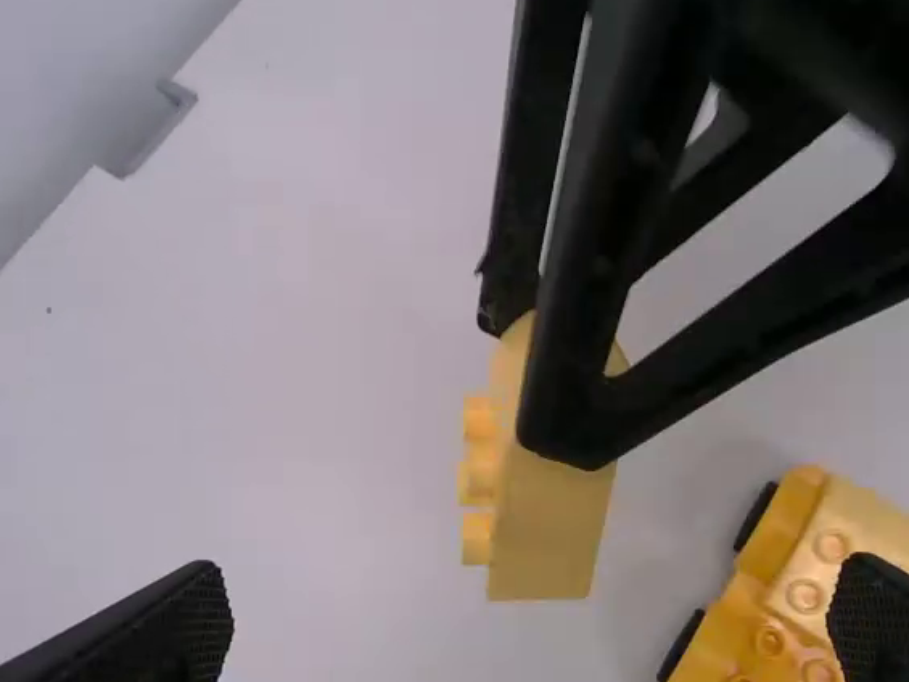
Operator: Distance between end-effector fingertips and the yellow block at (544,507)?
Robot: Distance is 1.4 centimeters.
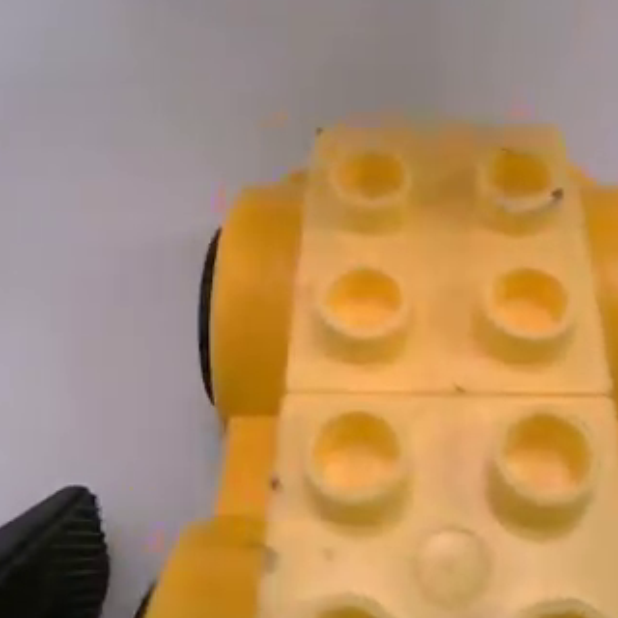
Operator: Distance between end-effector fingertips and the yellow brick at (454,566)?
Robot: Distance is 3.6 centimeters.
